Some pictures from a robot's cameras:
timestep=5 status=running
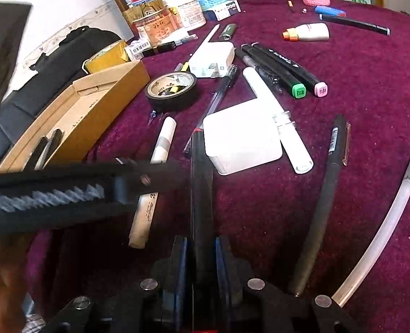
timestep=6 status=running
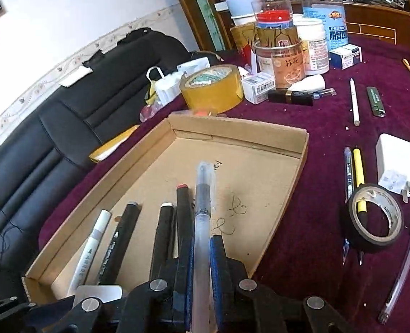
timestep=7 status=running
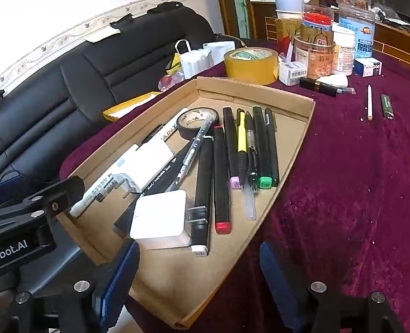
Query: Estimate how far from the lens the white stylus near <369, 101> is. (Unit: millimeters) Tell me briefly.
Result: About 310 mm from the camera.
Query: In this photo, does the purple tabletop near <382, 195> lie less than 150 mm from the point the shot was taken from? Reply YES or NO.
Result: NO
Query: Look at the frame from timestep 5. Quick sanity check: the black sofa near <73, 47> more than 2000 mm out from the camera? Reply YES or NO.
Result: NO
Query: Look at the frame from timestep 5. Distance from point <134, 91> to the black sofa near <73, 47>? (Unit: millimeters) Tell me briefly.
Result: Roughly 1327 mm.
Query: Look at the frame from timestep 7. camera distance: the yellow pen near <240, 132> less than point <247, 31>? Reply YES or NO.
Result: YES
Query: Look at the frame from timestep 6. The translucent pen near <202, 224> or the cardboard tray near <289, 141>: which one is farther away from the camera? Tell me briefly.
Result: My answer is the cardboard tray.
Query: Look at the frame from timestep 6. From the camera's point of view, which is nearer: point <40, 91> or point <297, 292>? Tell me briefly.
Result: Closer: point <297, 292>
